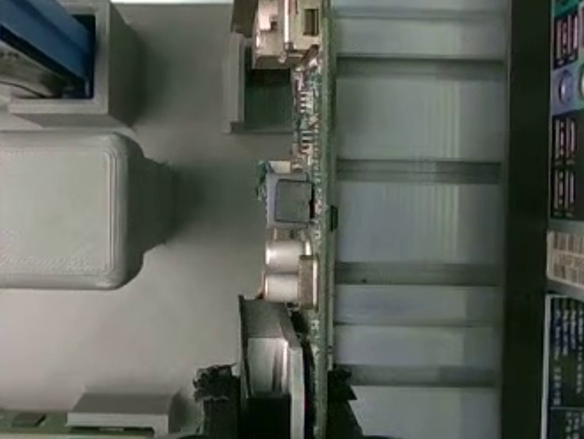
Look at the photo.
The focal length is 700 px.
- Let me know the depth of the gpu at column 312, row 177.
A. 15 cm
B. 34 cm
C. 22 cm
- A.
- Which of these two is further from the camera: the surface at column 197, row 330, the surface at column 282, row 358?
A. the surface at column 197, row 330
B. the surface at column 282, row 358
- A.
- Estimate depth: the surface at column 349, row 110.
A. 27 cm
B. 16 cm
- A.
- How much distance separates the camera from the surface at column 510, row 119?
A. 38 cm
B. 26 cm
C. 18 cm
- B.
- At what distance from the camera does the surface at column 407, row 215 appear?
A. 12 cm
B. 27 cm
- B.
